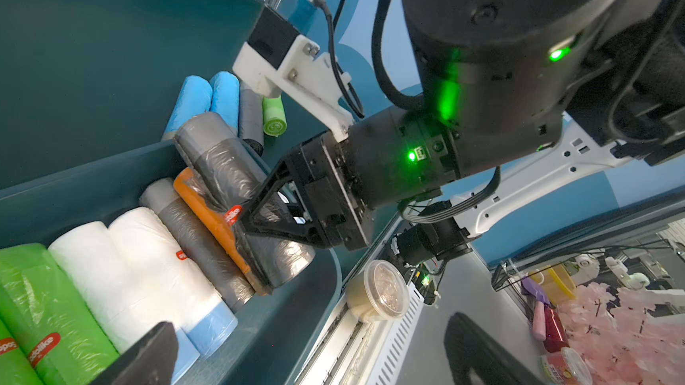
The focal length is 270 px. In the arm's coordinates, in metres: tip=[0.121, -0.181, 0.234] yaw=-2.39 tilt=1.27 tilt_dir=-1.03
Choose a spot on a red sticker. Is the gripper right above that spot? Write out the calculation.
Red sticker: pixel (48, 342)
Where the gripper would land: (159, 383)
Offset right in the image ~ -0.085 m
Offset up in the image ~ 0.013 m
Image right, in the arm's axes = (cos(yaw), sin(yaw)) = (cos(-2.39), sin(-2.39)) = (-0.731, -0.683)
Image up, in the arm's axes = (-sin(yaw), cos(yaw)) = (0.683, -0.731)
Move = offset right * image right + offset up * image up = -0.085 * (-0.731, -0.683) + 0.013 * (0.683, -0.731) = (0.071, 0.049) m
Goal = tip + move = (0.121, -0.181) + (0.071, 0.049) = (0.192, -0.132) m
Length of the move = sqrt(0.071**2 + 0.049**2) = 0.086 m
Lined up (within 0.02 m)? 0.086 >= 0.02, so no
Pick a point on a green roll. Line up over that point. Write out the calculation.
Green roll: pixel (38, 303)
Where the gripper would land: (159, 383)
Offset right in the image ~ -0.102 m
Offset up in the image ~ 0.033 m
Image right, in the arm's axes = (cos(yaw), sin(yaw)) = (cos(-2.39), sin(-2.39)) = (-0.731, -0.683)
Image up, in the arm's axes = (-sin(yaw), cos(yaw)) = (0.683, -0.731)
Move = offset right * image right + offset up * image up = -0.102 * (-0.731, -0.683) + 0.033 * (0.683, -0.731) = (0.097, 0.046) m
Goal = tip + move = (0.121, -0.181) + (0.097, 0.046) = (0.218, -0.135) m
Length of the move = sqrt(0.097**2 + 0.046**2) = 0.107 m
Lined up to begin with (within 0.02 m)? 0.107 >= 0.02, so no
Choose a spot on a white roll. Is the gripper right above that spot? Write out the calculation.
White roll: pixel (149, 248)
Where the gripper would land: (159, 383)
Offset right in the image ~ -0.049 m
Offset up in the image ~ 0.087 m
Image right, in the arm's axes = (cos(yaw), sin(yaw)) = (cos(-2.39), sin(-2.39)) = (-0.731, -0.683)
Image up, in the arm's axes = (-sin(yaw), cos(yaw)) = (0.683, -0.731)
Move = offset right * image right + offset up * image up = -0.049 * (-0.731, -0.683) + 0.087 * (0.683, -0.731) = (0.095, -0.030) m
Goal = tip + move = (0.121, -0.181) + (0.095, -0.030) = (0.216, -0.211) m
Length of the move = sqrt(0.095**2 + (-0.030)**2) = 0.100 m
Lined up (within 0.02 m)? 0.100 >= 0.02, so no
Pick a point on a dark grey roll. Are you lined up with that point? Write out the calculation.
Dark grey roll: pixel (159, 197)
Where the gripper would land: (159, 383)
Offset right in the image ~ -0.057 m
Offset up in the image ~ 0.138 m
Image right, in the arm's axes = (cos(yaw), sin(yaw)) = (cos(-2.39), sin(-2.39)) = (-0.731, -0.683)
Image up, in the arm's axes = (-sin(yaw), cos(yaw)) = (0.683, -0.731)
Move = offset right * image right + offset up * image up = -0.057 * (-0.731, -0.683) + 0.138 * (0.683, -0.731) = (0.136, -0.062) m
Goal = tip + move = (0.121, -0.181) + (0.136, -0.062) = (0.257, -0.243) m
Length of the move = sqrt(0.136**2 + (-0.062)**2) = 0.149 m
Lined up (within 0.02 m)? 0.149 >= 0.02, so no
